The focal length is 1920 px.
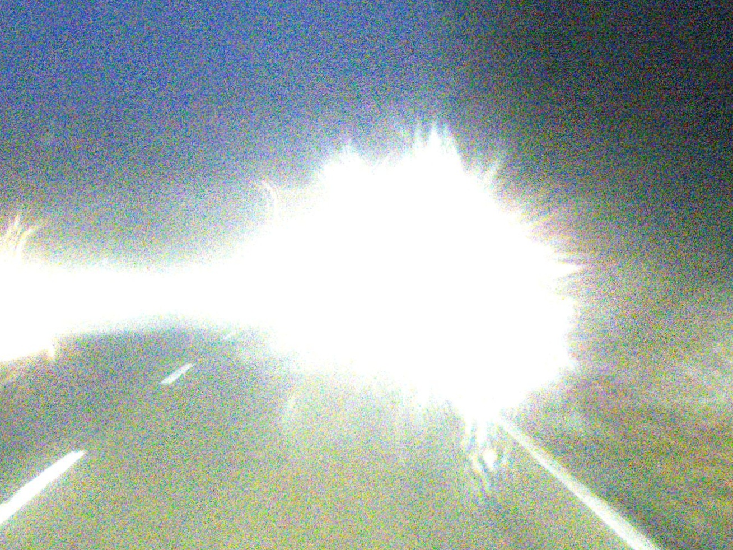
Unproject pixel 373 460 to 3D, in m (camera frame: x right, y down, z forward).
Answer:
(0.05, 1.37, 14.30)

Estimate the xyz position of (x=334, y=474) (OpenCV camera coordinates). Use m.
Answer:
(-0.22, 1.39, 13.50)

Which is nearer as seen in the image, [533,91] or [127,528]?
[127,528]

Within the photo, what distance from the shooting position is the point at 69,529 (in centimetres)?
1060

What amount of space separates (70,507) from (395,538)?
2236 millimetres

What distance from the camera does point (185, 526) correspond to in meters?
10.9

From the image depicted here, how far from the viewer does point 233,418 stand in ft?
59.2

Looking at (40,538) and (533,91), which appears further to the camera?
(533,91)

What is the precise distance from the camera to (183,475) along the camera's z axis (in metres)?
13.3

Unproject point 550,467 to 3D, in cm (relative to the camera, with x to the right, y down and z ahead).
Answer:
(134, 139, 1400)

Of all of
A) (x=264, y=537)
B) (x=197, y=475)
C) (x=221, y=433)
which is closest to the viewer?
(x=264, y=537)

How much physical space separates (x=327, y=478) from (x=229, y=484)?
0.79m

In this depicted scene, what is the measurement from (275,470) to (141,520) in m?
2.61

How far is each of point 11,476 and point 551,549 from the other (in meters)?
4.65

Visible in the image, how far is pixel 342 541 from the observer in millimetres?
10293

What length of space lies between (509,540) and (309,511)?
1.44m

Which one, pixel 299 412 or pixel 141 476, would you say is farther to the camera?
pixel 299 412

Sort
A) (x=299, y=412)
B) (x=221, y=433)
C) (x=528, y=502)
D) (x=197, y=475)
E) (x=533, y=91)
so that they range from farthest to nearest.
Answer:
(x=533, y=91), (x=299, y=412), (x=221, y=433), (x=197, y=475), (x=528, y=502)

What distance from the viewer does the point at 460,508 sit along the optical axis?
1194cm

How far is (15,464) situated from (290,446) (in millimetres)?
2478

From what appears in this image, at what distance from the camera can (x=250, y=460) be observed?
14.3 metres

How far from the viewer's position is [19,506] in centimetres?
1122

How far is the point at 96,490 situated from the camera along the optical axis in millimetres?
11925
